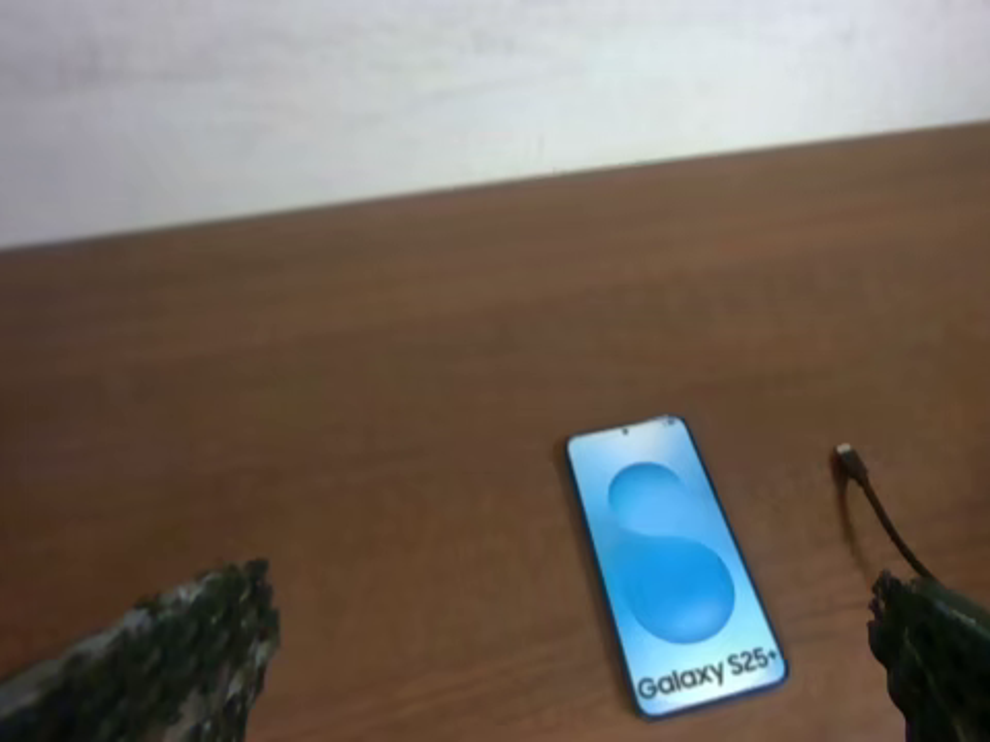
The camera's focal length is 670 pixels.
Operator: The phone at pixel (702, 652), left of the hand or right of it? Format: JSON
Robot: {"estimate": "right"}
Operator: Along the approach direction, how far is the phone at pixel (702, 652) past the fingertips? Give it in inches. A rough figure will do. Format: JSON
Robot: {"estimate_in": 6}
